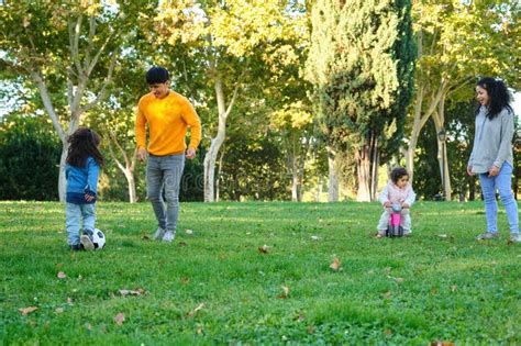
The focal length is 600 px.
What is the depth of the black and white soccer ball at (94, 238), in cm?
668.4
